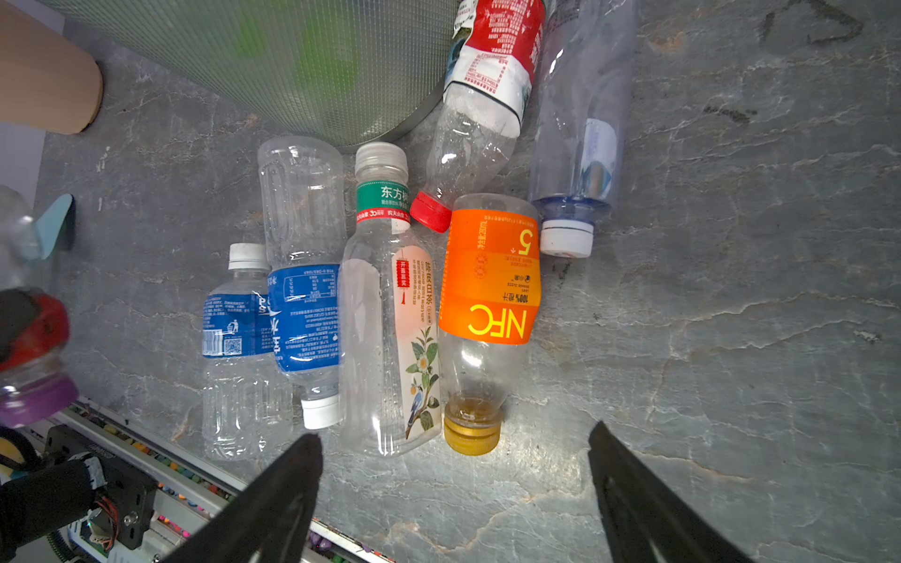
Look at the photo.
If the photo were cut along a vertical line running between the red cap @ x=427, y=209 and the white cap @ x=568, y=237, which piece would hold the white cap @ x=568, y=237, the left or right one? Return JSON.
=> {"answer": "right"}
Would a block dropped immediately to the image-right of the red cap @ x=427, y=209 crowd the space between the red cap @ x=427, y=209 and the white cap @ x=568, y=237? Return JSON.
=> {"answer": "yes"}
